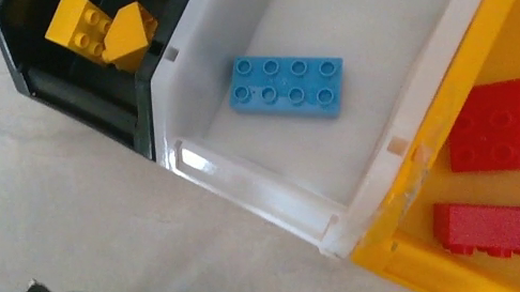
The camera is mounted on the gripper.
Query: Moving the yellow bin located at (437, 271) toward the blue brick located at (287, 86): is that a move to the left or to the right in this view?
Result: left
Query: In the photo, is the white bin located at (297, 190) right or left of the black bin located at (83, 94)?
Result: right
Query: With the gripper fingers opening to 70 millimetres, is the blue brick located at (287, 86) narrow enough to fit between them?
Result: yes
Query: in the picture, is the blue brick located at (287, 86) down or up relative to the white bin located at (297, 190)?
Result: up
